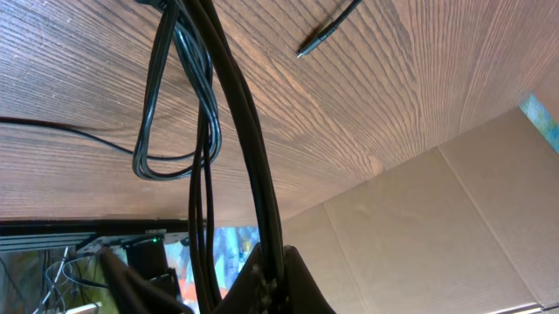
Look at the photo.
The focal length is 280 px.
Between point (x=105, y=175) and point (x=373, y=291), the one more in the foreground is point (x=105, y=175).
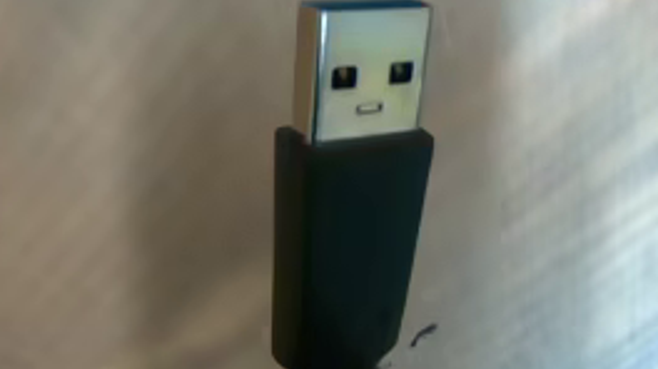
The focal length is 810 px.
Between point (x=554, y=245) and point (x=315, y=335), the one more in the foreground is point (x=315, y=335).
